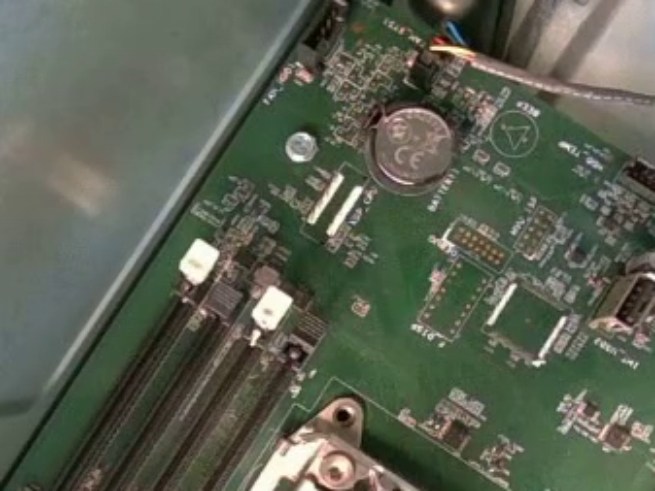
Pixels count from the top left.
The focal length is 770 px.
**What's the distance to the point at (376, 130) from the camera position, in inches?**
About 7.7 inches

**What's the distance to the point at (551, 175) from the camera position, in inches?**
About 8.0 inches

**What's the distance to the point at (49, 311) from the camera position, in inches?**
About 6.1 inches

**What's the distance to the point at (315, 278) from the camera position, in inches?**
About 7.7 inches

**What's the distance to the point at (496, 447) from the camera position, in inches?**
About 7.5 inches

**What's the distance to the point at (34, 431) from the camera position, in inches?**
About 7.5 inches

